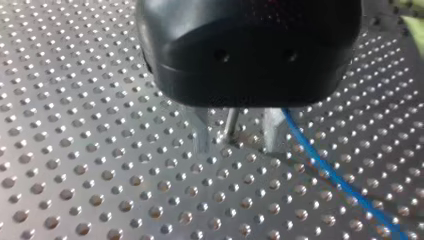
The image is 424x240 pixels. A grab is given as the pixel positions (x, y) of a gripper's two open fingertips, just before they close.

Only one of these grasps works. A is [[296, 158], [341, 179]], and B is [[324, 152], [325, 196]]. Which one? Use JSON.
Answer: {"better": "B", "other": "too_narrow"}

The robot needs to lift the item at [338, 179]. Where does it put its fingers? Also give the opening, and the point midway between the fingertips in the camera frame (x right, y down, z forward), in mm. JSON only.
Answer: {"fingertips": [[262, 141], [390, 174]], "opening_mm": 90, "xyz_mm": [76, 20, 210]}

